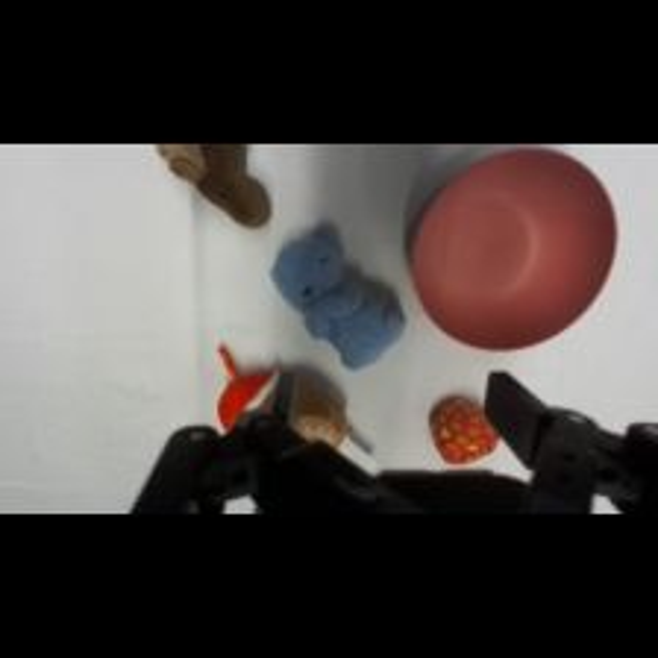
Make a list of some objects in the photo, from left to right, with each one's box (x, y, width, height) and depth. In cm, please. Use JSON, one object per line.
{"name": "brown plush toy", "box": [197, 144, 73, 85], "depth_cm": 31.2}
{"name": "blue teddy bear", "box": [273, 226, 132, 144], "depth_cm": 34.1}
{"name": "red bowl", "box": [414, 150, 203, 200], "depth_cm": 36.7}
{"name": "orange patterned ball", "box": [432, 400, 67, 67], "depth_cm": 37.8}

